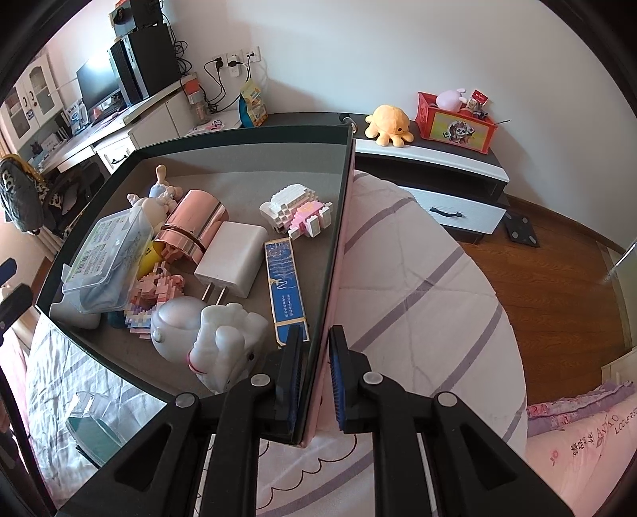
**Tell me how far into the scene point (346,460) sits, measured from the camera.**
In this image, the depth of point (346,460) is roughly 11.1 cm.

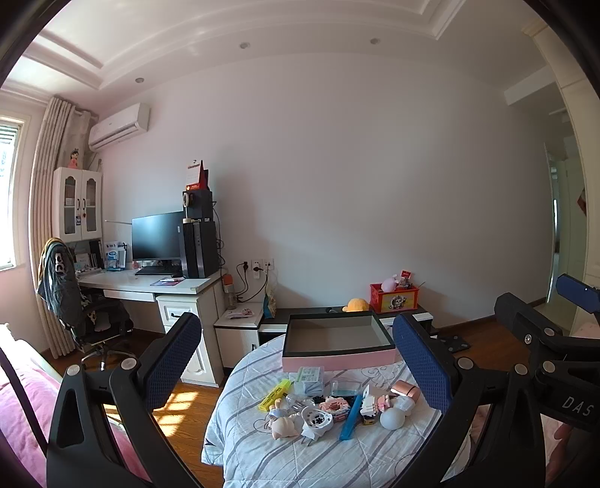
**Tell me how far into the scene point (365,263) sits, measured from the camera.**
In this image, the depth of point (365,263) is roughly 168.9 cm.

